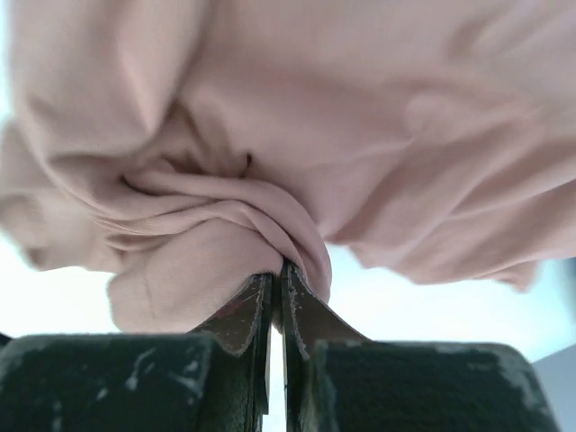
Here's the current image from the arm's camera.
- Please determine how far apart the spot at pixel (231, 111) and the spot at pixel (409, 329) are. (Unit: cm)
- Around 26.6 cm.
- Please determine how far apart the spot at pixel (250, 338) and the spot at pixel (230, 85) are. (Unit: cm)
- Around 12.1 cm.
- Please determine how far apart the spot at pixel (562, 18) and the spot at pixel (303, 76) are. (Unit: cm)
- Around 11.9 cm.
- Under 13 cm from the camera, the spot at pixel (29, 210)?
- No.
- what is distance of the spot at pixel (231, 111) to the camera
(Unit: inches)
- The camera is 6.3 in from the spot at pixel (231, 111).
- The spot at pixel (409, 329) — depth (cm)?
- Roughly 32.7 cm.
